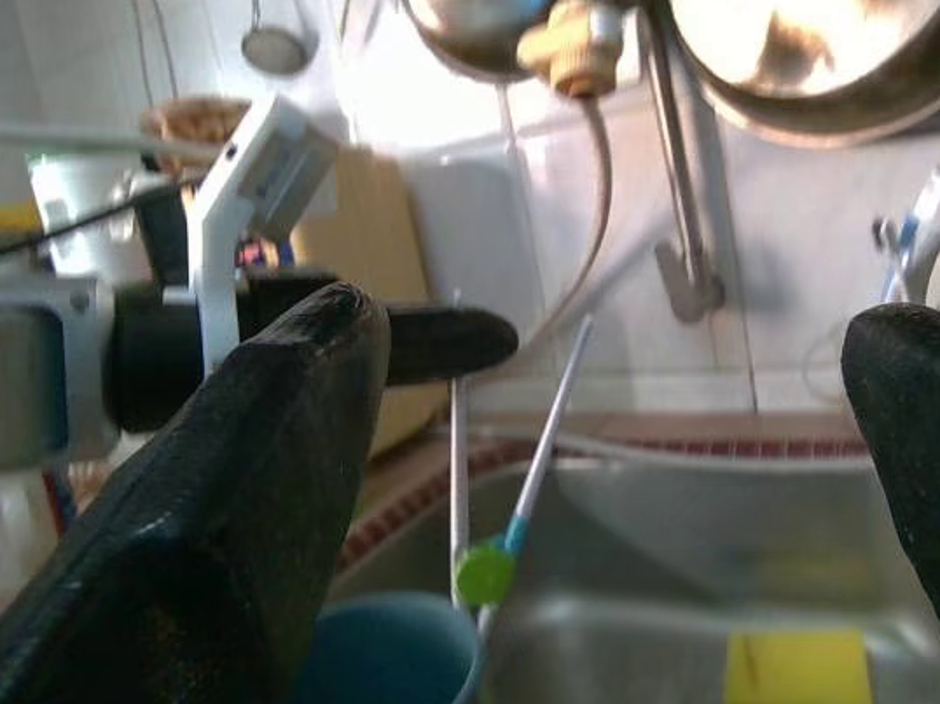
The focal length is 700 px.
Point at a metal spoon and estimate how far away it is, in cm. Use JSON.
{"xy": [273, 49], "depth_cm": 75.6}
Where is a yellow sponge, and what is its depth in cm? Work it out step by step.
Position in the image: (781, 669)
Edges: (727, 671), (867, 671)
Span in pixels = 867 - 727 = 140 px
True span ≈ 9.2 cm
Distance from the camera = focal length * true span / span in pixels = 700 * 9.2 / 140 = 46.0 cm
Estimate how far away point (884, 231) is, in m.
0.45
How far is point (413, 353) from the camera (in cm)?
24.5
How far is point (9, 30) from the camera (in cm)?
97.7
